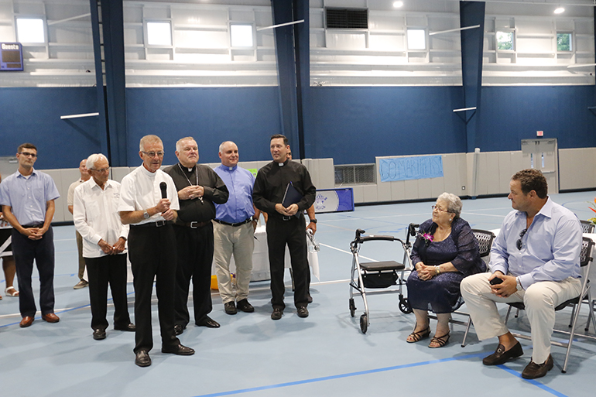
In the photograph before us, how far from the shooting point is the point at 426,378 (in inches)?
130

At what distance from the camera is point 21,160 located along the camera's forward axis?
16.6ft

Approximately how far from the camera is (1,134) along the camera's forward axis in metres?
15.5

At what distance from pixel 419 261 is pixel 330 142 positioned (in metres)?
14.5

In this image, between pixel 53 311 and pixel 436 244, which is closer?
pixel 436 244

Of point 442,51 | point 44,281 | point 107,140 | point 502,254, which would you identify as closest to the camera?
point 502,254

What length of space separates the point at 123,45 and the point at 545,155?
16.7m

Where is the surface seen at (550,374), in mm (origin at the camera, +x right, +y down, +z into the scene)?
(1692, 1176, 3309)

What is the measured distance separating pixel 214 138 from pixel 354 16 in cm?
687

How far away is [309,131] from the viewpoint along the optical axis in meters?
17.9

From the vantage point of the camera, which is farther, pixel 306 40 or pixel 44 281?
pixel 306 40

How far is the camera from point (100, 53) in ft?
51.1

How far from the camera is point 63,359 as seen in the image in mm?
3998

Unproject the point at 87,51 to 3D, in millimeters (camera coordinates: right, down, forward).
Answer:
(-6909, -4817, 16188)

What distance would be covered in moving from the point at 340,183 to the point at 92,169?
14.6 metres

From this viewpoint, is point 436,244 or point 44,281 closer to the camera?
point 436,244

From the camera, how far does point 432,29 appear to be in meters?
19.1

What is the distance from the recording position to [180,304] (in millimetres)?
4691

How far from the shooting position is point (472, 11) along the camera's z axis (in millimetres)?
18625

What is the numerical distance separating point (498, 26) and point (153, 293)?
1833 cm

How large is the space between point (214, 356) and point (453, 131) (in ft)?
57.6

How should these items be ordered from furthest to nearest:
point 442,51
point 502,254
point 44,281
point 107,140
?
point 442,51 → point 107,140 → point 44,281 → point 502,254

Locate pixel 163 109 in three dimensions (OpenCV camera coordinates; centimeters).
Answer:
(-457, -303, 1683)
